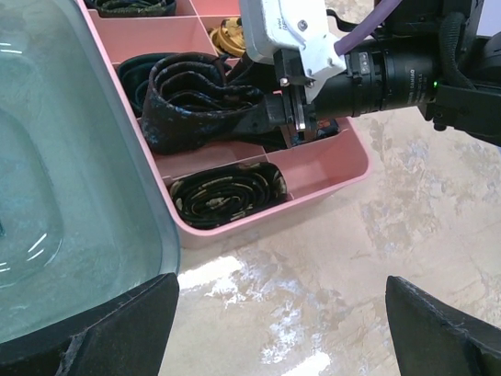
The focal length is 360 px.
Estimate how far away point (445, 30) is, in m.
0.234
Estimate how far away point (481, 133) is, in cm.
25.4
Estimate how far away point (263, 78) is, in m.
0.280
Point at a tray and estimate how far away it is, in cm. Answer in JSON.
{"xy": [317, 169], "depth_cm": 47.8}
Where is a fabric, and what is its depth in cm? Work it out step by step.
Location: (193, 108)
Edges: (152, 68), (223, 136)
Size in the image = sqrt((223 - 152)**2 + (136 - 68)**2) = 98 px
Actual size ~ 7.3 cm
Depth = focal length * actual size / size in the image = 360 * 7.3 / 98 = 26.8 cm
